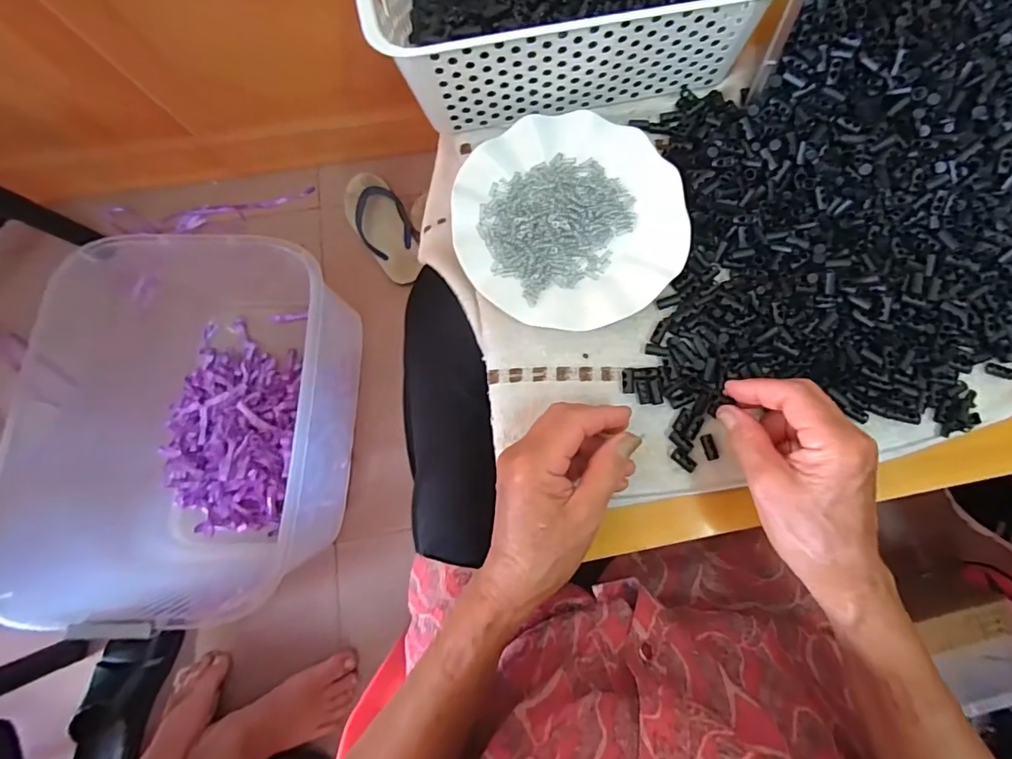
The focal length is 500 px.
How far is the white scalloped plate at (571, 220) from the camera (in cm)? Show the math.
Edge pixels: (451, 220), (690, 220)
Real span ≈ 19.7 cm
Span in pixels = 690 - 451 = 239 px
Distance = focal length · real span / span in pixels = 500 · 19.7 / 239 = 41.2 cm
